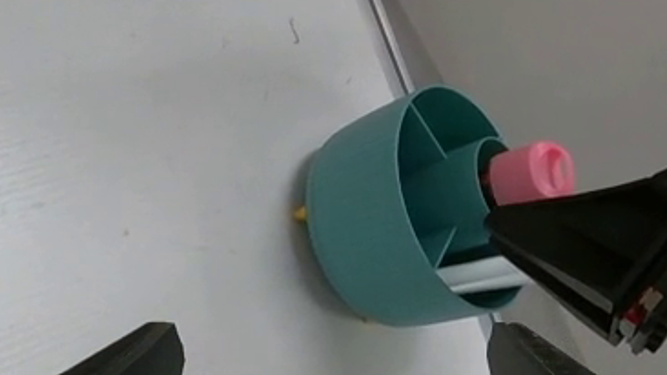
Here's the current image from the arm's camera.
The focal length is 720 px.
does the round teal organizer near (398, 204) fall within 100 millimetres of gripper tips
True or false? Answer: False.
